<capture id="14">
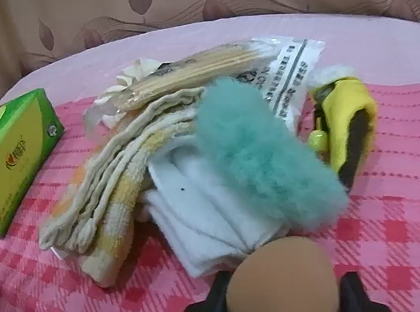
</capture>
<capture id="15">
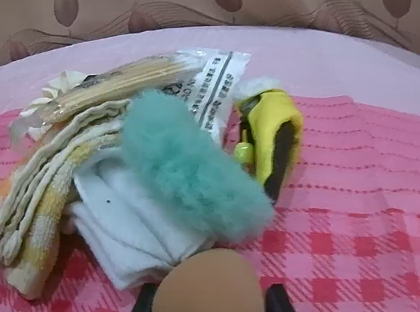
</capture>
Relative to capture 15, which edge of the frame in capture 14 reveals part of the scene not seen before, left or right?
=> Left.
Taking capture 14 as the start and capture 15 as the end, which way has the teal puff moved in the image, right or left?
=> Left.
